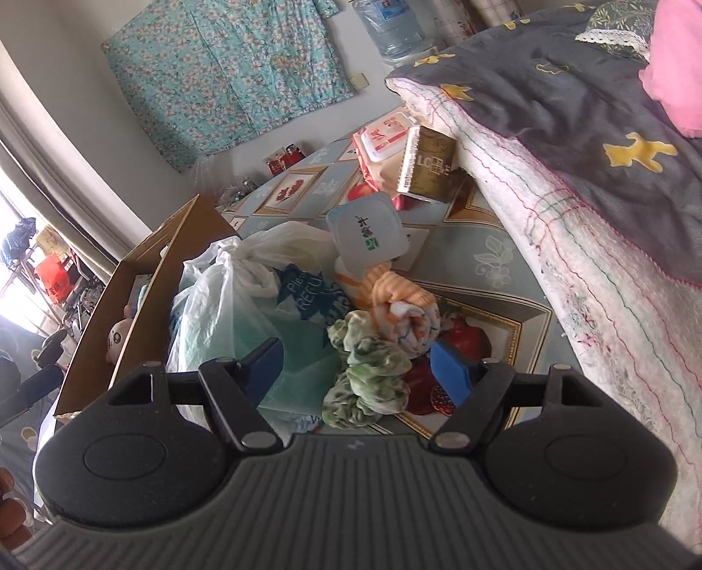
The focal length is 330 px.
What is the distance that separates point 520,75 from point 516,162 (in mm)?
255

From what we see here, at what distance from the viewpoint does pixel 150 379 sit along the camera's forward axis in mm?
74

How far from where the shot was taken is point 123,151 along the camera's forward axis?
1424 millimetres

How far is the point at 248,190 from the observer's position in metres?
1.896

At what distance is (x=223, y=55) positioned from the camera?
1.429m

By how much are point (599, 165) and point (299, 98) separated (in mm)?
1792

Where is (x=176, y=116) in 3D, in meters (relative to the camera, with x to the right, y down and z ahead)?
(-1.095, -0.924, 1.603)

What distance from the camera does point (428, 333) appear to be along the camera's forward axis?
236mm

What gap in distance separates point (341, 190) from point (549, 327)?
36.6 centimetres

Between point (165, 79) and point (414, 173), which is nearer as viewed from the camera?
point (414, 173)

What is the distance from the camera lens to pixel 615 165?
211 millimetres

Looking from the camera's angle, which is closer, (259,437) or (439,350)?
(259,437)

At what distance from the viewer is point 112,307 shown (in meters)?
0.510

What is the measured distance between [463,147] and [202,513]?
1.146 ft

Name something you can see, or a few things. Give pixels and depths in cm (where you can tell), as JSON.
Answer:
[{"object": "white lidded pack", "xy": [367, 233], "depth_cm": 29.4}, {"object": "gold carton", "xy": [430, 167], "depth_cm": 31.8}, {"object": "bags", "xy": [237, 281], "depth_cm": 26.7}, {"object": "green-white cloth", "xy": [369, 373], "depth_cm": 20.1}, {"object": "box", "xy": [149, 281]}, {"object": "orange striped cloth", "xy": [404, 307], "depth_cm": 23.2}]

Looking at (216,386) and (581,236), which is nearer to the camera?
(216,386)

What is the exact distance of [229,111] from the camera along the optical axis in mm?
1655

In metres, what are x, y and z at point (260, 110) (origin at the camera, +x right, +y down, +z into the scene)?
(-0.563, -0.926, 1.691)
